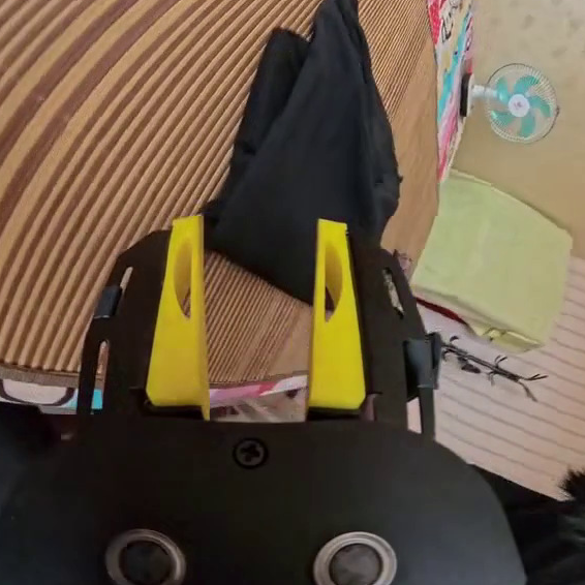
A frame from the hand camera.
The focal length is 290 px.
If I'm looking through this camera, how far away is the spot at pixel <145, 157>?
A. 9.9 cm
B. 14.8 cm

B.

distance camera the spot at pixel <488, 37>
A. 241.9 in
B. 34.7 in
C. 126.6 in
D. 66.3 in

B.

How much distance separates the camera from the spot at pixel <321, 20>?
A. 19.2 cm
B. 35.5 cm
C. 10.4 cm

A.

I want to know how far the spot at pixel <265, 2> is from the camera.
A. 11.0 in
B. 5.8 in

B.

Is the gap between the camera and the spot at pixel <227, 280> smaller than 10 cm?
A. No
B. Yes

A.

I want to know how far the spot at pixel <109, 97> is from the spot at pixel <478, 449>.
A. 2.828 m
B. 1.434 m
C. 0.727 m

A.

